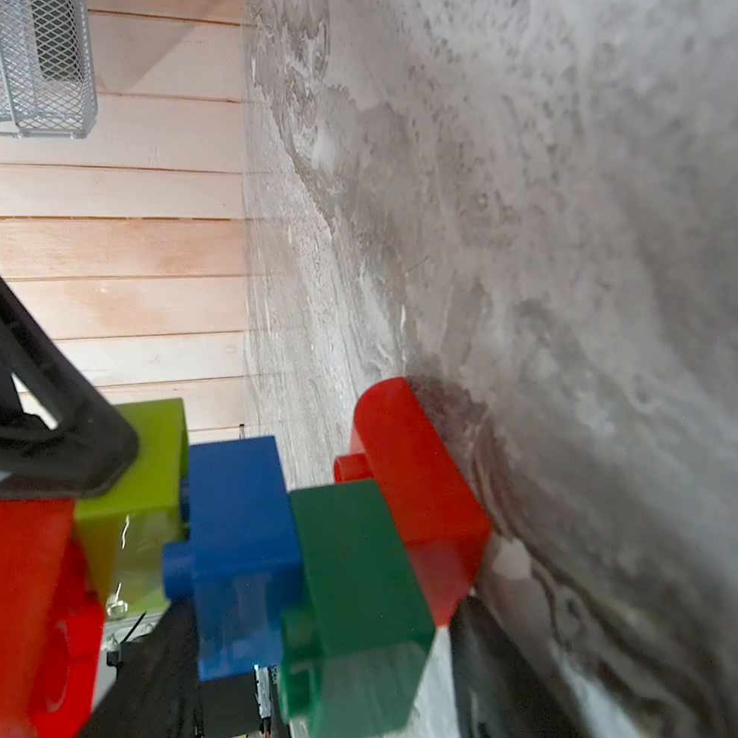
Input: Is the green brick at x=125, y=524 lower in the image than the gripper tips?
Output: No.
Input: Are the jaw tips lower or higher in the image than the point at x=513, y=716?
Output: The jaw tips are higher in the image.
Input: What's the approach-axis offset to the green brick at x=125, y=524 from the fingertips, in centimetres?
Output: 0.8 centimetres in the pointing direction.
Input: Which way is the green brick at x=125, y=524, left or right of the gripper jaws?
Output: Easy: left.
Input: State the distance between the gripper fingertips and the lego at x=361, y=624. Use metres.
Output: Approximately 0.017 metres.
